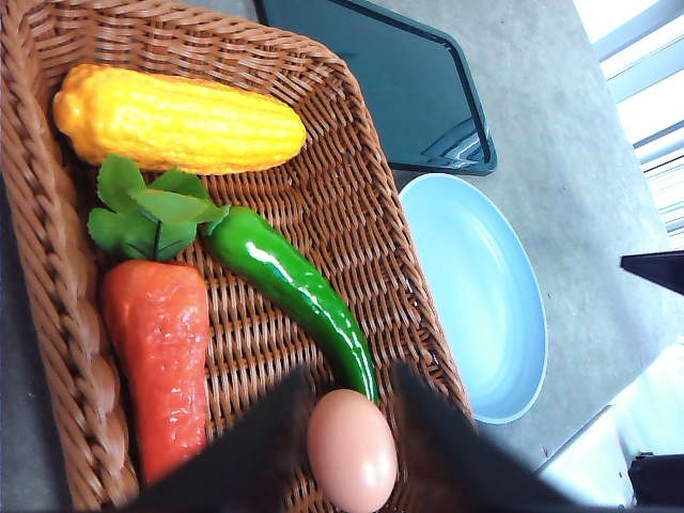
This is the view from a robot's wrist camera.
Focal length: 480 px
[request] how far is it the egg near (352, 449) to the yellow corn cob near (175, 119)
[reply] approx. 17.4 centimetres
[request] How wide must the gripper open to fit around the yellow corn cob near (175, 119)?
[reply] approx. 4.1 centimetres
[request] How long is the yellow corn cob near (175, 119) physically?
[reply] approx. 13.0 centimetres
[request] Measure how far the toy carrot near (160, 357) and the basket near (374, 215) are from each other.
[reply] approx. 14.8 centimetres
